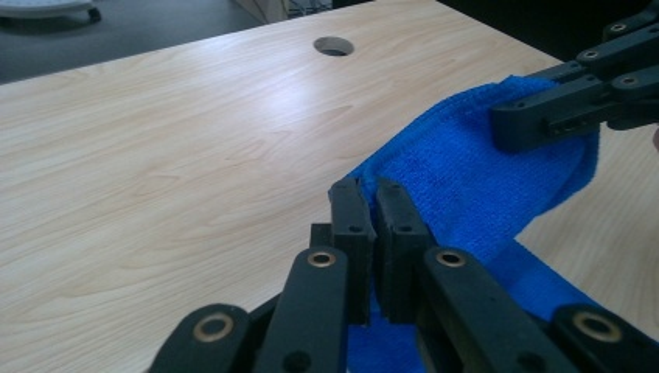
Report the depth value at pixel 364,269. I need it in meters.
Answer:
0.065
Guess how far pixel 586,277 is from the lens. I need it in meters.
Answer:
0.229
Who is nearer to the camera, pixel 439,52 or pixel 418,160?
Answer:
pixel 418,160
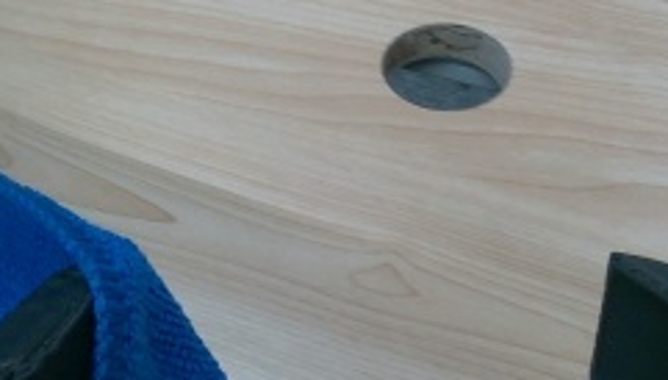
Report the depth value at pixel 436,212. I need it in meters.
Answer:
0.199
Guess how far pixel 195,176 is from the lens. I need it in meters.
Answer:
0.213
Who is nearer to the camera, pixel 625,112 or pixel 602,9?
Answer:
pixel 625,112
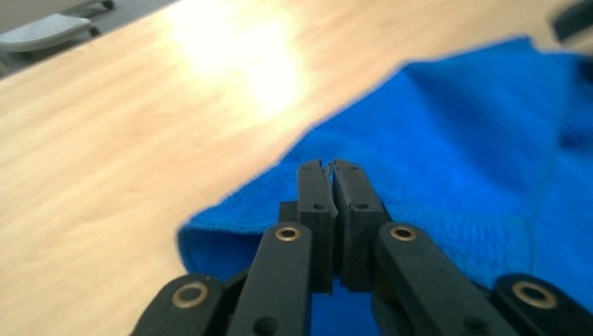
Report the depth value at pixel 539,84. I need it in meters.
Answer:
0.184
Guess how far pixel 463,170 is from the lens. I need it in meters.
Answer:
0.178
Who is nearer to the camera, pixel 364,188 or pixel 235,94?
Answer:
pixel 364,188
